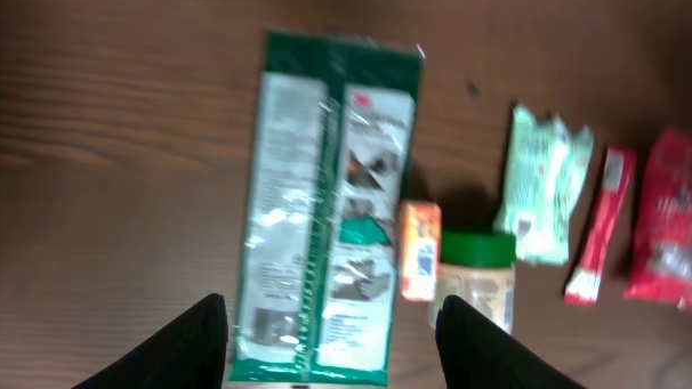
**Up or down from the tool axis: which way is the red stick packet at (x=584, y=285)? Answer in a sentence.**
The gripper should go down.

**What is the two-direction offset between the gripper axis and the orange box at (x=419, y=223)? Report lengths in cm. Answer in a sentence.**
Go 6.9 cm right and 8.0 cm down.

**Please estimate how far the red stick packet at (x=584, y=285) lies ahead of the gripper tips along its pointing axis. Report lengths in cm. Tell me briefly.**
Approx. 20.7 cm.

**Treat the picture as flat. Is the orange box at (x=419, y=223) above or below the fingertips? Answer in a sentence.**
The orange box at (x=419, y=223) appears above the fingertips in the picture.

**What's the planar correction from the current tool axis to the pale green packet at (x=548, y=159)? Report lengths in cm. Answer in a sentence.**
Shift 19.4 cm right and 5.1 cm down.

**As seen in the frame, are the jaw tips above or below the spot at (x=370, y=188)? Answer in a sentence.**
The jaw tips appear below the spot at (x=370, y=188) in the frame.

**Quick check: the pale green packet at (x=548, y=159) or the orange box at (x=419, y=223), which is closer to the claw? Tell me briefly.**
closer: the orange box

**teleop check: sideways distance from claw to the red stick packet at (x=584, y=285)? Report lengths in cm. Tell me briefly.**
Something like 24.7 cm right.

